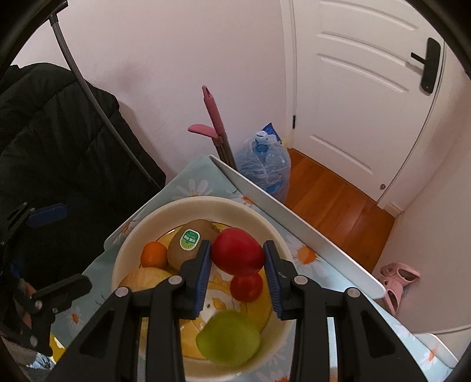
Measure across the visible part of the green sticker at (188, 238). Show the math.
Physical size ≈ 2.1 cm
Opposite edges: (183, 249), (194, 230)
Apparent size = √((194 - 183)² + (249 - 230)²) = 22 px
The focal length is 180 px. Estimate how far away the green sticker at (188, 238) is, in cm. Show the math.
Distance from the camera = focal length · physical size / apparent size = 180 · 2.1 / 22 = 17.2 cm
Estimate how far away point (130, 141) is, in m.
0.445
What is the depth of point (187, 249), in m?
0.161
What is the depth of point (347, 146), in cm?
90.7
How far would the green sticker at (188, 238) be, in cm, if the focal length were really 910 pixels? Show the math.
Distance from the camera = focal length · physical size / apparent size = 910 · 2.1 / 22 = 86.9 cm
